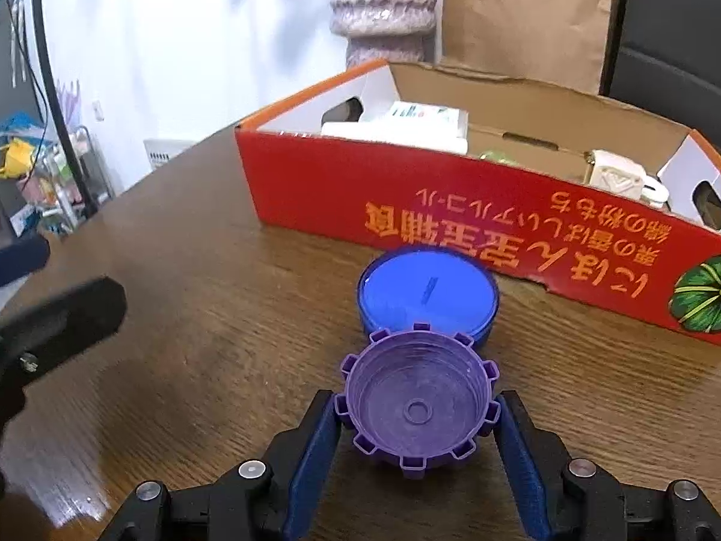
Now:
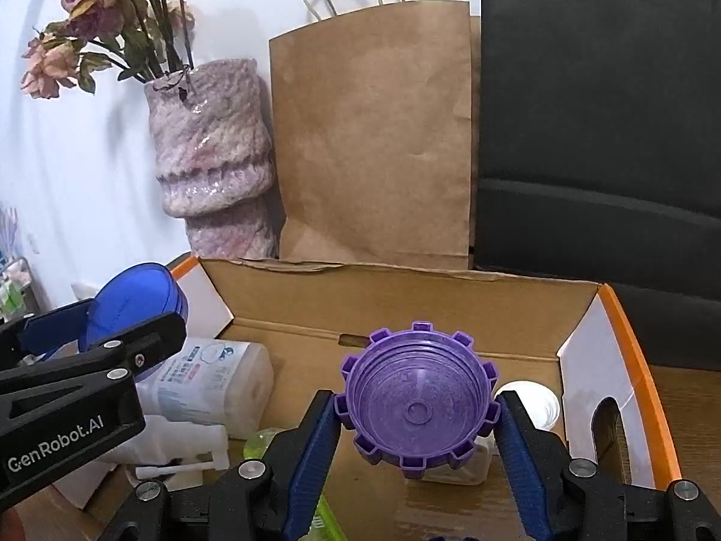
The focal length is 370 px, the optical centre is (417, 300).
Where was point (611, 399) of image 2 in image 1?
[706, 182]
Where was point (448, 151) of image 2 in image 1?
[592, 28]
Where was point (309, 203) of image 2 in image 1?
[471, 45]
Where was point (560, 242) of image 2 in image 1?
[666, 99]
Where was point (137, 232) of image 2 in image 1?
[252, 74]
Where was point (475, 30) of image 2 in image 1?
out of view
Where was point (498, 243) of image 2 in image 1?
[626, 89]
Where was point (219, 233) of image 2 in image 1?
[388, 55]
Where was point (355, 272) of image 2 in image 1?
[530, 85]
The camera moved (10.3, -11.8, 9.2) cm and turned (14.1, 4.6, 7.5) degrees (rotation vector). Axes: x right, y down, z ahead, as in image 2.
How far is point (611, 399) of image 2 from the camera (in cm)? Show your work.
In image 1: (706, 182)
Lens distortion: too large to triangulate
Depth ≈ 16.9 cm
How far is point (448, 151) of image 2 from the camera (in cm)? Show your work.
In image 1: (592, 28)
Lens distortion: too large to triangulate
Depth ≈ 26.8 cm
